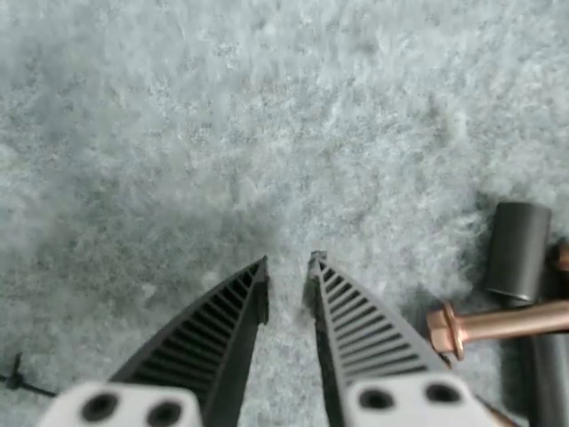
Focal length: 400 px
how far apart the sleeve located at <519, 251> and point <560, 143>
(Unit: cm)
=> about 5.1 cm
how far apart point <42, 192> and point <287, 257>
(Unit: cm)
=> about 10.2 cm
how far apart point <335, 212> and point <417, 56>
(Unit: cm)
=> about 7.2 cm
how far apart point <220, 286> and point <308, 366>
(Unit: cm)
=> about 5.3 cm
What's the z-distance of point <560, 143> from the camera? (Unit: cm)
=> about 15.4 cm
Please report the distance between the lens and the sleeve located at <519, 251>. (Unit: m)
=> about 0.136 m
